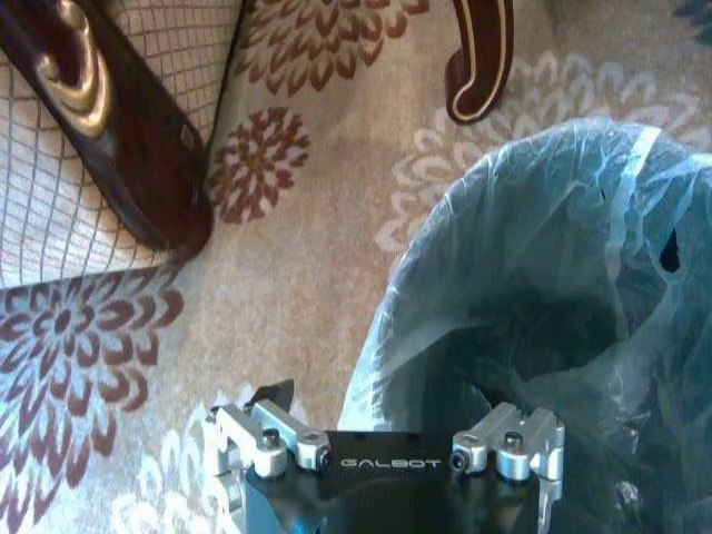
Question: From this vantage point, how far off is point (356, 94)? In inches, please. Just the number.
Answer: 28.1

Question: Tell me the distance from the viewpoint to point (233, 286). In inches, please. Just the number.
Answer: 24.7

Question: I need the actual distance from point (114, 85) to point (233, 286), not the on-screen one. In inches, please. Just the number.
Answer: 10.9

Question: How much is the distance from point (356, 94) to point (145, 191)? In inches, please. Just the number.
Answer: 15.8

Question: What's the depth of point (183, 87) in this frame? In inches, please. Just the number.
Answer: 25.5

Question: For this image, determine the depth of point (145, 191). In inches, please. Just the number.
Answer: 21.4

